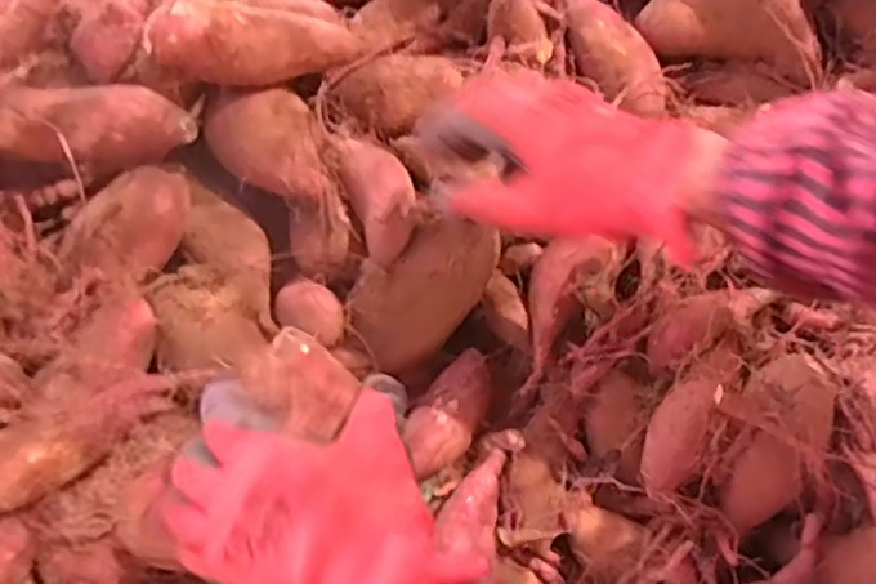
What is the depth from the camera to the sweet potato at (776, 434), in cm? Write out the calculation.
Edge pixels: (792, 353), (750, 532)
True size across the view ≈ 11.5 cm
Apparent size = √((792 − 750)² + (532 − 353)²) = 184 px
Focal length ≈ 810 px
Distance from the camera = focal length × true size ÷ apparent size = 810 × 11.5 ÷ 184 = 50.6 cm
